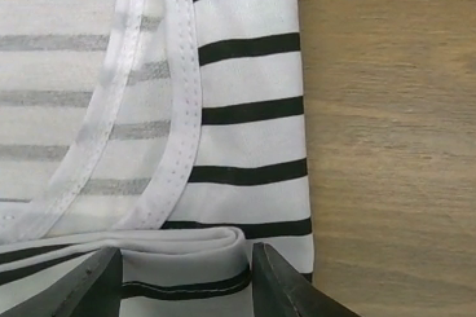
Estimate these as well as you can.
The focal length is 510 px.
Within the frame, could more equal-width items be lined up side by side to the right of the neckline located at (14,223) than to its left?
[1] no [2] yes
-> [2]
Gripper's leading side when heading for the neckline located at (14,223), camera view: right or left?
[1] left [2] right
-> [1]
